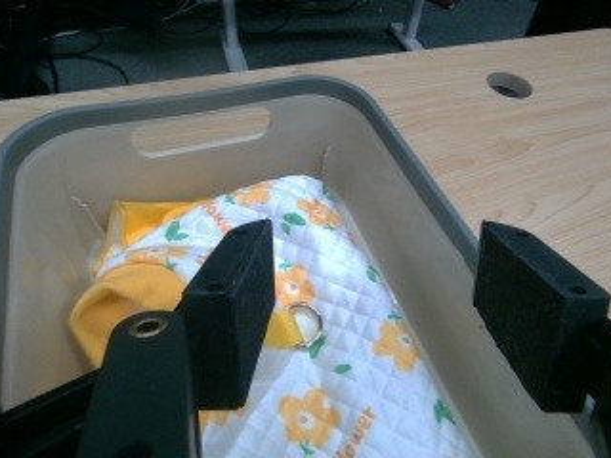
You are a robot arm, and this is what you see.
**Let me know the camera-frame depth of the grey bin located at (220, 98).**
About 9.5 in.

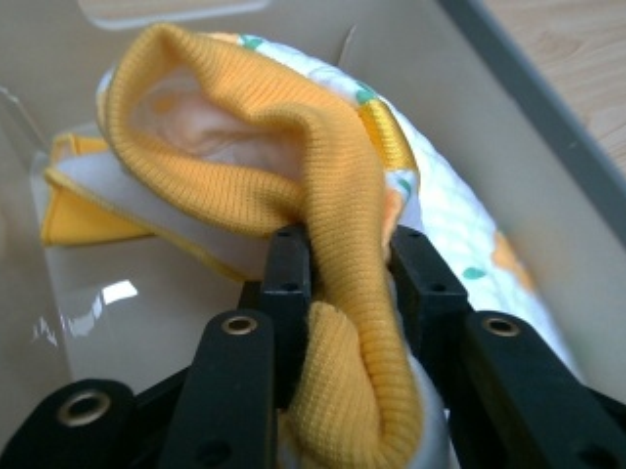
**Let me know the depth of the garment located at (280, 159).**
About 4.2 in.

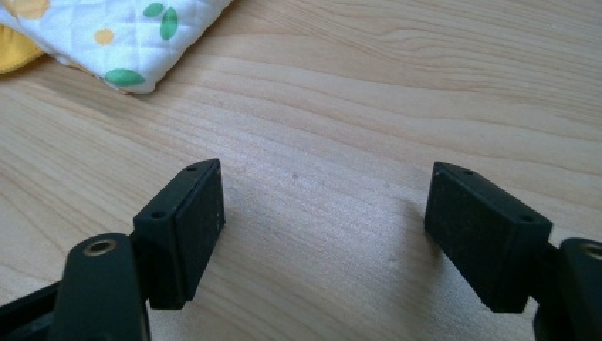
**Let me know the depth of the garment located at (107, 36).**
About 4.5 in.

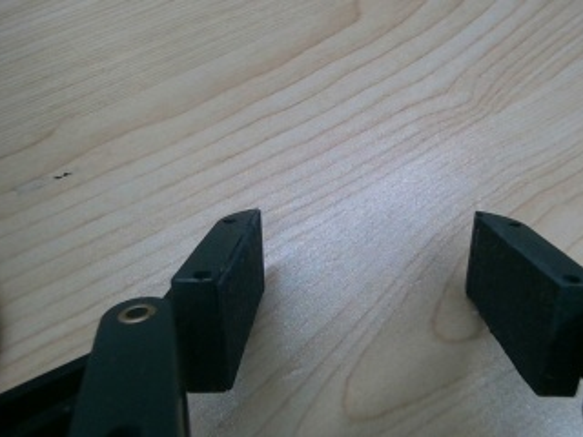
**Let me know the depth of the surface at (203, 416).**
About 3.7 in.

